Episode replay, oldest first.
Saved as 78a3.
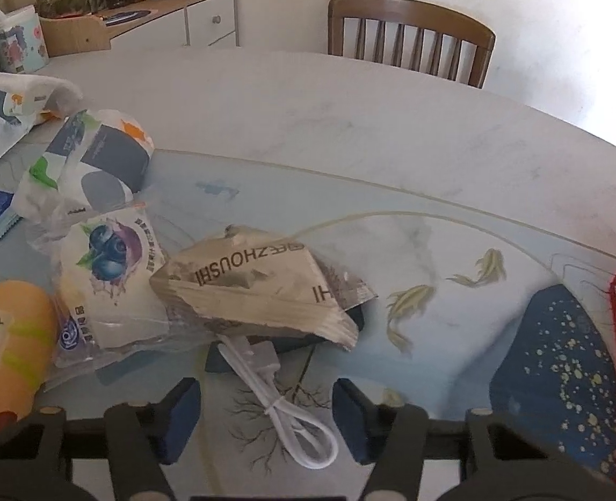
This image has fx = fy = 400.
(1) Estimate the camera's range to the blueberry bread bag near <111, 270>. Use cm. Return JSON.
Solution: {"result_cm": 17.0}
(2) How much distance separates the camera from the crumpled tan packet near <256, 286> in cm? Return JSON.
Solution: {"result_cm": 14.4}
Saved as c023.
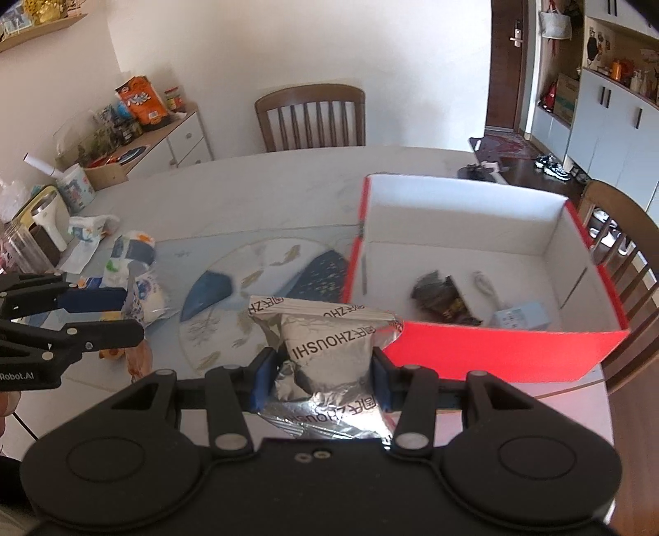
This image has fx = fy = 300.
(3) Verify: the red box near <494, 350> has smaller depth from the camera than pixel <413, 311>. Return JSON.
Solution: {"result": true}
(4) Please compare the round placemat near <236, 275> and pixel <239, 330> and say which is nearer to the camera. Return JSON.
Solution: {"result": "pixel <239, 330>"}
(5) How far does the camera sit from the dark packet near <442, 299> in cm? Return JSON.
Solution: {"result_cm": 30.9}
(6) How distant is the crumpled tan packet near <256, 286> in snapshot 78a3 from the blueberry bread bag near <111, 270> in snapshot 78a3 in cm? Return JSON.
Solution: {"result_cm": 7.6}
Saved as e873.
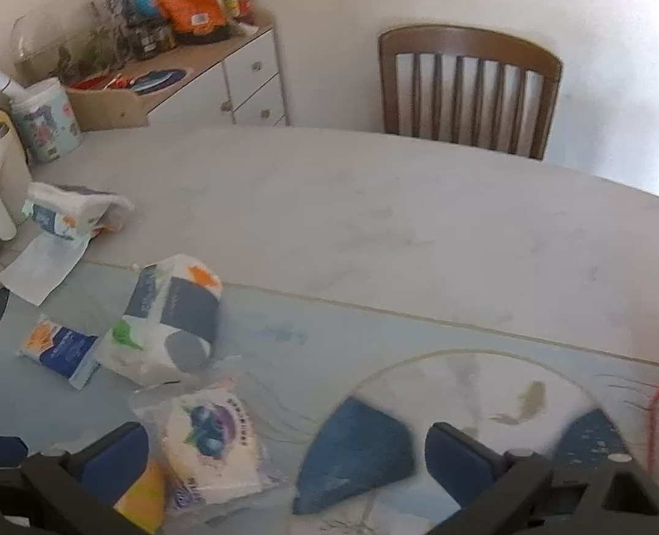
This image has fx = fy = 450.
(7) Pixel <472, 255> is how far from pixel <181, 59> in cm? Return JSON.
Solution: {"result_cm": 82.0}
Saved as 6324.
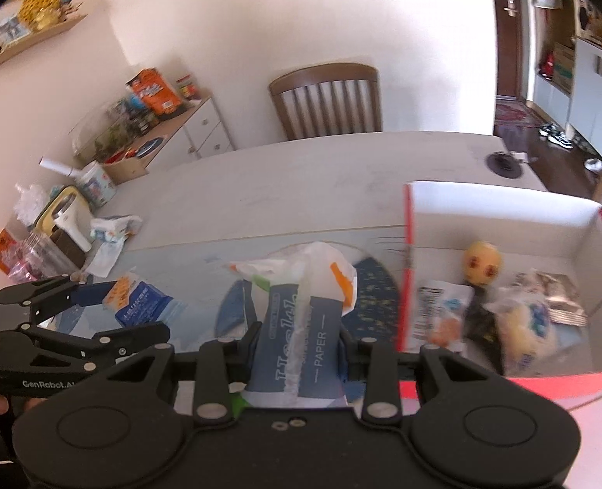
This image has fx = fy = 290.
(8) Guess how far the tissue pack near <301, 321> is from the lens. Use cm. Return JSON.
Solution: {"result_cm": 10.6}
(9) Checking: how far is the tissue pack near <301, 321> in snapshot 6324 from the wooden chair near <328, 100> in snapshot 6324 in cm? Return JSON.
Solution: {"result_cm": 124.0}
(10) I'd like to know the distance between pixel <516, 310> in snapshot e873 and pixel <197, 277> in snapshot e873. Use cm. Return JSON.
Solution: {"result_cm": 26.7}
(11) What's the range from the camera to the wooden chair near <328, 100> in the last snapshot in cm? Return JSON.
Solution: {"result_cm": 115.1}
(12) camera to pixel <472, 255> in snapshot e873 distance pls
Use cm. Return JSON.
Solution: {"result_cm": 41.9}
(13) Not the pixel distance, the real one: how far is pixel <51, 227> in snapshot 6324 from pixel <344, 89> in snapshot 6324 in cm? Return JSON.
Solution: {"result_cm": 118.2}
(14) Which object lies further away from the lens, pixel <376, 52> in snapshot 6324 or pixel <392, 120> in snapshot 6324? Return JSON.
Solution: {"result": "pixel <392, 120> in snapshot 6324"}
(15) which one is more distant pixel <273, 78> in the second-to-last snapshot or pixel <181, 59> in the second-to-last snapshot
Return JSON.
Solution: {"result": "pixel <273, 78> in the second-to-last snapshot"}
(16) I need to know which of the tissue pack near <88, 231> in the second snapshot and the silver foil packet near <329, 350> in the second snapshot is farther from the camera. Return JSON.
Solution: {"result": "tissue pack"}
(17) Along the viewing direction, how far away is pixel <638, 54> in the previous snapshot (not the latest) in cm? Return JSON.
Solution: {"result_cm": 87.6}
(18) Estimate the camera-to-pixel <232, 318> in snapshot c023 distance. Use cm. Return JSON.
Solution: {"result_cm": 38.0}
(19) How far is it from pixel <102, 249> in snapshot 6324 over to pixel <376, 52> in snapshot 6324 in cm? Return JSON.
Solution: {"result_cm": 118.0}
